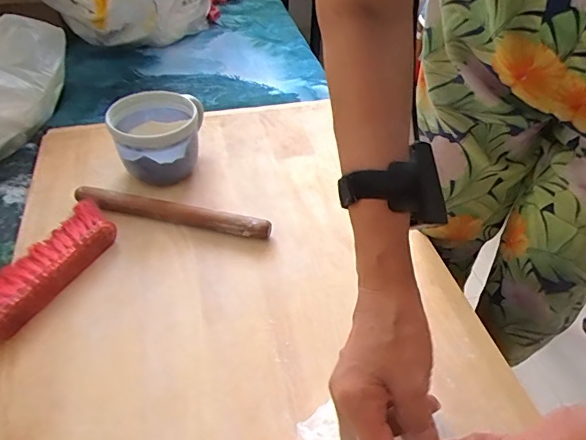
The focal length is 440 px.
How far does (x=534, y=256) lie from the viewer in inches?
20.34

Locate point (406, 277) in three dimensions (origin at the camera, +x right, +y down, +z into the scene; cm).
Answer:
(7.8, 4.0, 30.1)

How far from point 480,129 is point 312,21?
1104 millimetres

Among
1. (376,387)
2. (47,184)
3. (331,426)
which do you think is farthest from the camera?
(47,184)

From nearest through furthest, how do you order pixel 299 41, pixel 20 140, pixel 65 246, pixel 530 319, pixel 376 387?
pixel 376 387
pixel 65 246
pixel 530 319
pixel 20 140
pixel 299 41

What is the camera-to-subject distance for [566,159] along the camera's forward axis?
473 millimetres

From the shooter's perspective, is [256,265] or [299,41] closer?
[256,265]

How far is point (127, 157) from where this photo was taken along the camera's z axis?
0.605 meters

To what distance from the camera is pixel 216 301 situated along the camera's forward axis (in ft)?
1.679

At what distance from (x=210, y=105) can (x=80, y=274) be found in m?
0.422

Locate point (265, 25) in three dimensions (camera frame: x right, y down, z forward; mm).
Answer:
(-68, -493, 1124)

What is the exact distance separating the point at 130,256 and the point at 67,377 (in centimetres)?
15.7

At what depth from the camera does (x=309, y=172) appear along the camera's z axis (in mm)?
674

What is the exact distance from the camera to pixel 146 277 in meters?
0.536

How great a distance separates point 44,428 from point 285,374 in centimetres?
22.2

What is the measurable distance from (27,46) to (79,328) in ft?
1.552

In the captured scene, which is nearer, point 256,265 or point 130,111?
point 256,265

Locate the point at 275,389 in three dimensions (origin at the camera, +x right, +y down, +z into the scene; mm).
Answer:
(-17, 168, 439)

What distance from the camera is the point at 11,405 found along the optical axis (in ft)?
1.379

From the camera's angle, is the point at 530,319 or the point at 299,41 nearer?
the point at 530,319

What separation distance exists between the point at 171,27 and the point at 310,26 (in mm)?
630

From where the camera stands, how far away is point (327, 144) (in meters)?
0.717

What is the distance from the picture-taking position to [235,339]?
1.566 feet
